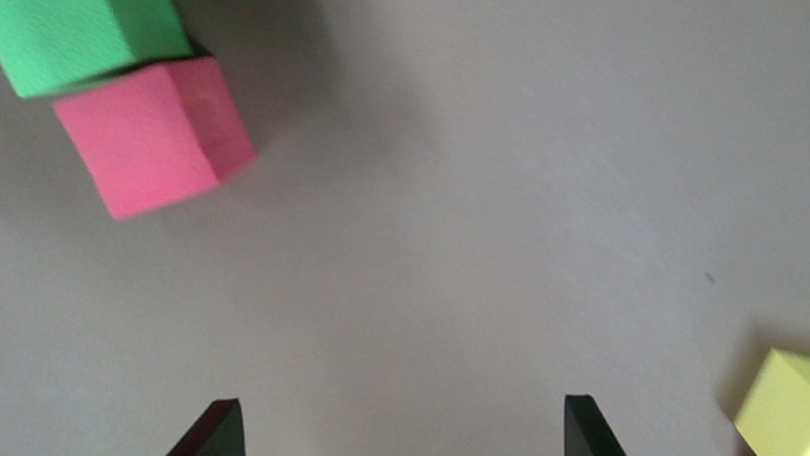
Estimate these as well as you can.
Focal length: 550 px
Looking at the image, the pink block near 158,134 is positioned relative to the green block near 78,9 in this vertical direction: down.
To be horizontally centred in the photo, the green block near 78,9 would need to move right.
